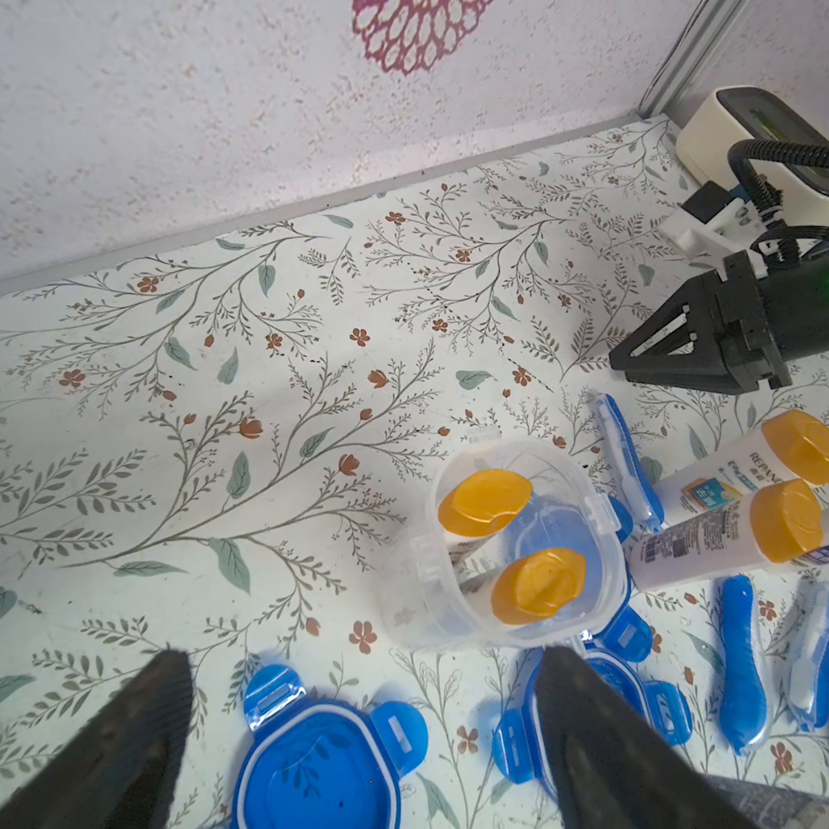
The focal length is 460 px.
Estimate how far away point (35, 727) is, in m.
0.234
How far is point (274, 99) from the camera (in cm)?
36.5
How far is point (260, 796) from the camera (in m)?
0.235
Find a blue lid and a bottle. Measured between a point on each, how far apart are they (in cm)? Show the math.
Blue lid: pixel (328, 761), depth: about 24.9 cm
Bottle: pixel (765, 528), depth: about 24.5 cm
Difference across the image: about 26.0 cm
Depth difference = 24.9 - 24.5 = 0.4 cm
Straight-line distance = sqrt(difference across the image^2 + depth difference^2) = sqrt(26.0^2 + 0.4^2) = 26.0 cm
